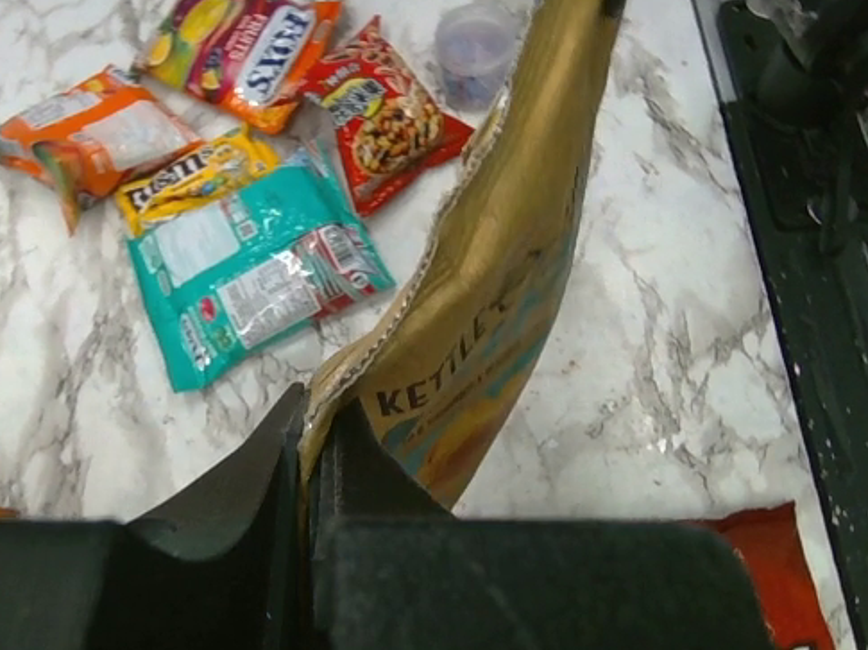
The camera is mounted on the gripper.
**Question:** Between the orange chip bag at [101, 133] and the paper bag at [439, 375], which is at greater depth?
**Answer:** the orange chip bag

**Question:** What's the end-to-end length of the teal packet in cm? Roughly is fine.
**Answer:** around 16 cm

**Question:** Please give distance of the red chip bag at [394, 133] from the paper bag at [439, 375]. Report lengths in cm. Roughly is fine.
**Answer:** around 39 cm

